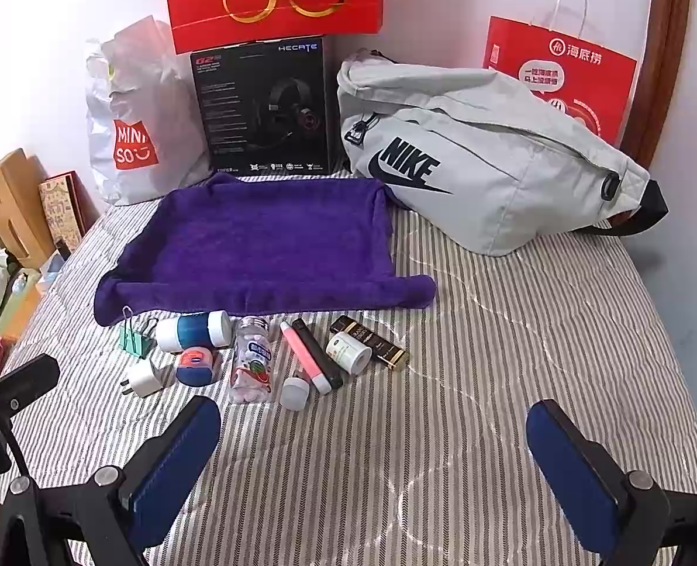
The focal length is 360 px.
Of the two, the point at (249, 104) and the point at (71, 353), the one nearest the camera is the point at (71, 353).
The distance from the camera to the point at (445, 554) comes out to 205 mm.
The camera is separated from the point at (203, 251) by 453 mm.
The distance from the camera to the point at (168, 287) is 369 mm.
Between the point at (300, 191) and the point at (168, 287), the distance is 231 mm.
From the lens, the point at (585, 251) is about 433 mm away.
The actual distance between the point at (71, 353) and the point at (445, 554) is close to 462 mm.
